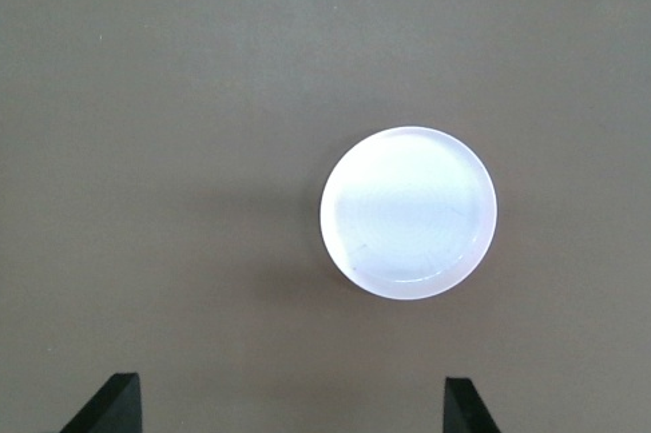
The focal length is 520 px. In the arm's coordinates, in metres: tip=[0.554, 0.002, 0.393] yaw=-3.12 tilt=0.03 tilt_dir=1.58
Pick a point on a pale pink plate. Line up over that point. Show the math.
Pale pink plate: at (407, 214)
Spot straight below the gripper: (317, 202)
Error right in the picture ≈ 0.098 m
Error up in the picture ≈ -0.015 m
Picture right, in the arm's axes = (cos(yaw), sin(yaw)) = (cos(-3.12), sin(-3.12)) = (-1.000, -0.022)
Picture up, in the arm's axes = (-sin(yaw), cos(yaw)) = (0.022, -1.000)
Move = error right × picture right + error up × picture up = 0.098 × (-1.000, -0.022) + (-0.015) × (0.022, -1.000) = (-0.098, 0.013) m
Target = tip + move = (0.554, 0.002) + (-0.098, 0.013) = (0.456, 0.015) m
Distance to move = √((-0.098)² + 0.013²) = 0.099 m
Lined up already (within 0.02 m)? 0.099 ≥ 0.02, so no
